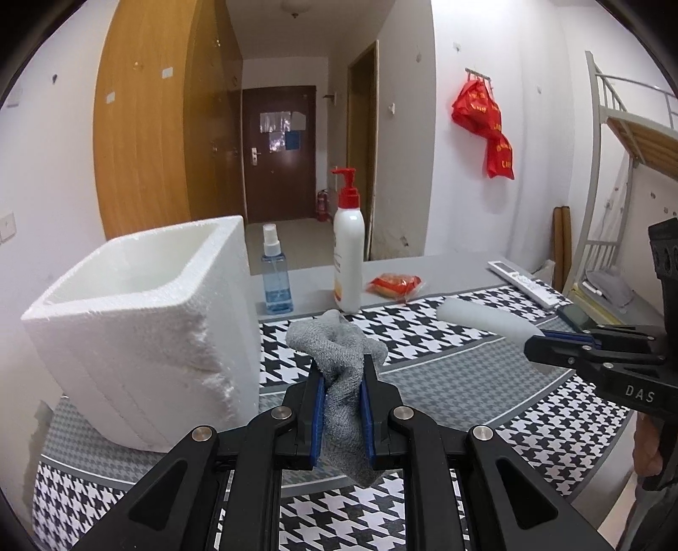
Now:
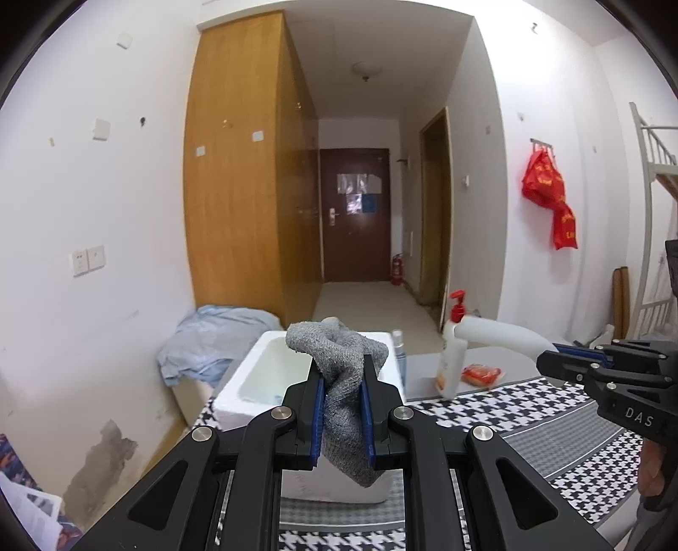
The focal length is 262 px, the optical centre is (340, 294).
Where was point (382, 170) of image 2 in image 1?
[307, 107]
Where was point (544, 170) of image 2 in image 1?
[478, 97]
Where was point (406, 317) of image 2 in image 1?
[332, 251]
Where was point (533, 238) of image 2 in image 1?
[464, 164]
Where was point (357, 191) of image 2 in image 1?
[280, 129]
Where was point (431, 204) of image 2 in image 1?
[356, 137]
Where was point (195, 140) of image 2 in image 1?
[106, 87]
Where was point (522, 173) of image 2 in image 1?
[453, 98]
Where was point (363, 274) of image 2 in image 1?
[288, 212]
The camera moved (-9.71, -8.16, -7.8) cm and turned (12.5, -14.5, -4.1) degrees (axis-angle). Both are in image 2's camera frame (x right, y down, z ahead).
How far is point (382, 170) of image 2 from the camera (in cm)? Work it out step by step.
Same point in image 1: (307, 107)
Lens distortion: too large to triangulate
Depth by eye ≈ 351.6 cm
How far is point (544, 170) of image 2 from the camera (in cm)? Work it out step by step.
Same point in image 1: (478, 97)
Lens distortion: too large to triangulate
Depth by eye ≈ 100.1 cm
